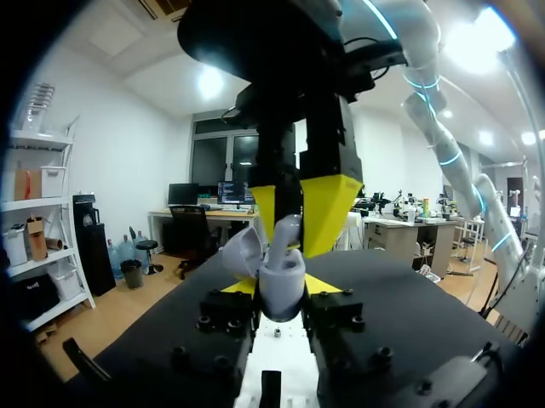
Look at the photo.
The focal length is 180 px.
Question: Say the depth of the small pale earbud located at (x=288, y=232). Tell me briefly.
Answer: 0.080 m.

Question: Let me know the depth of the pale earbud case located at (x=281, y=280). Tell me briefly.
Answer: That's 0.078 m.

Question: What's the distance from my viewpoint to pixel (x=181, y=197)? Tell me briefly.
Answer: Roughly 2.494 m from the viewpoint.

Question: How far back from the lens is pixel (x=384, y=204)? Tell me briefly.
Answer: Pixel (x=384, y=204) sits about 1.718 m away.

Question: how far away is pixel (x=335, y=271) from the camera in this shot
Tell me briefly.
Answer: The depth is 0.492 m.

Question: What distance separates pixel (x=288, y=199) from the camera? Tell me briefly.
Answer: Depth: 0.097 m.

